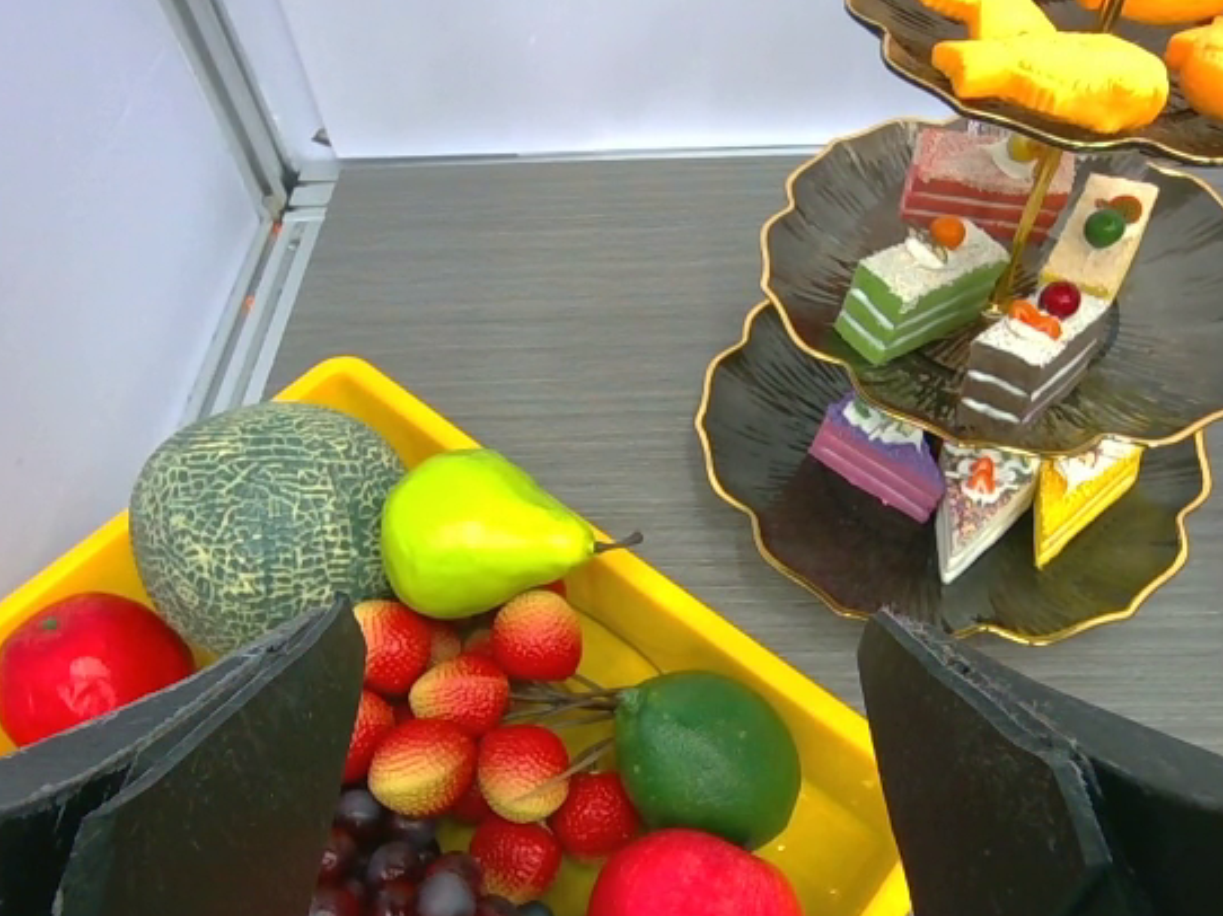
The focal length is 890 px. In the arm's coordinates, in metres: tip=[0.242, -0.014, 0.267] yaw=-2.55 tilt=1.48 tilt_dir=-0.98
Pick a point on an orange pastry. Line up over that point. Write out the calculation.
Orange pastry: at (1097, 82)
Spot straight below the gripper: (654, 884)
Error right in the picture ≈ 0.129 m
Error up in the picture ≈ 0.160 m
Picture right, in the arm's axes = (cos(yaw), sin(yaw)) = (cos(-2.55), sin(-2.55)) = (-0.830, -0.558)
Picture up, in the arm's axes = (-sin(yaw), cos(yaw)) = (0.558, -0.830)
Move = error right · picture right + error up · picture up = 0.129 · (-0.830, -0.558) + 0.160 · (0.558, -0.830) = (-0.018, -0.205) m
Goal = tip + move = (0.242, -0.014) + (-0.018, -0.205) = (0.224, -0.219) m
Distance to move = √((-0.018)² + (-0.205)²) = 0.206 m
Lined up before moving (within 0.02 m)? 0.206 ≥ 0.02, so no
